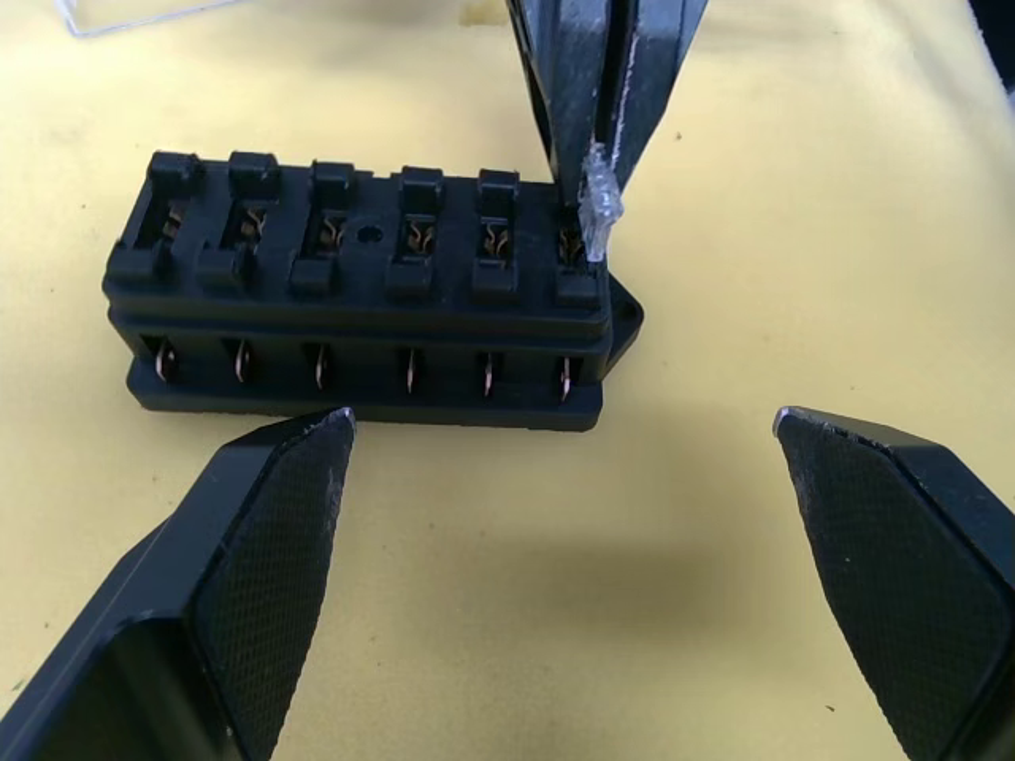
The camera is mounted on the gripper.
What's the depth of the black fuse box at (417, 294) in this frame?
Roughly 10.6 centimeters.
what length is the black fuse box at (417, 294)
Roughly 10.1 centimeters.
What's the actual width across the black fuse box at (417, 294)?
Roughly 4.7 centimeters.
